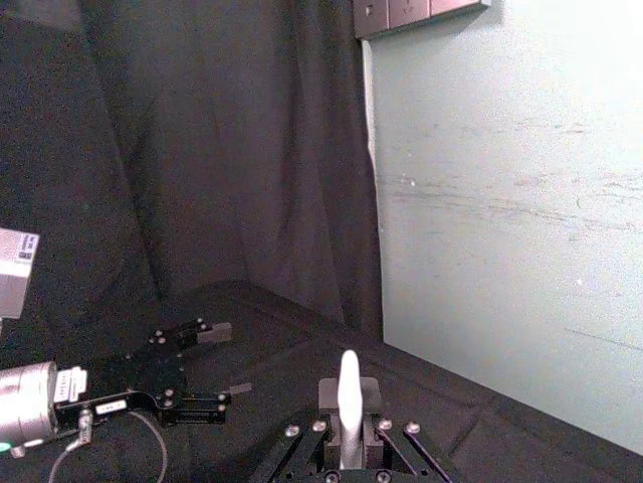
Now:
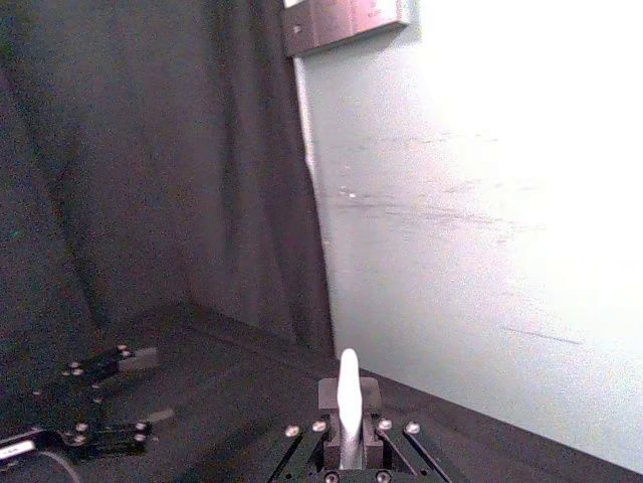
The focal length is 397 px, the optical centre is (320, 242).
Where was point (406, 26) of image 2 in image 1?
[487, 8]
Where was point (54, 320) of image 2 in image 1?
[124, 288]
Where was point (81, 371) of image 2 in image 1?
[164, 340]
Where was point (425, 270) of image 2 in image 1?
[485, 263]
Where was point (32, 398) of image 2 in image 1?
[124, 361]
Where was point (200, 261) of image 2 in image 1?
[258, 240]
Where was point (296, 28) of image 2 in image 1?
[368, 9]
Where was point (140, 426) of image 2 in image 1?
[221, 396]
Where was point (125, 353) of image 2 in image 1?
[202, 326]
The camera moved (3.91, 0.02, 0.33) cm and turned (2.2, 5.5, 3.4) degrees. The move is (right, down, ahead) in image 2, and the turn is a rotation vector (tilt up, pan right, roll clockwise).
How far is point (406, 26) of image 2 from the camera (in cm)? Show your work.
In image 1: (487, 8)
Lens distortion: small
With the camera's turn undone = (487, 8) rotated by (-2.2, -5.5, -3.4) degrees = (428, 27)
Parallax in x = 428 - 406 = 22 px
Pixels from centre = 428 - 320 = 108 px
Depth = (focal length * move right - pixels from centre * move ahead) / parallax = (397 * 3.91 - 108 * 0.33) / 22 = (1552.27 - 35.64) / 22 = 1516.63 / 22 = 68.9 cm
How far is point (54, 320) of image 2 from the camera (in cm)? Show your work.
In image 1: (124, 288)
Lens distortion: small
With the camera's turn undone = (124, 288) rotated by (-2.2, -5.5, -3.4) degrees = (77, 320)
Parallax in x = 77 - 54 = 23 px
Pixels from centre = 77 - 320 = -243 px
Depth = (focal length * move right - pixels from centre * move ahead) / parallax = (397 * 3.91 - (-243) * 0.33) / 23 = (1552.27 - (-80.19)) / 23 = 1632.46 / 23 = 71.0 cm
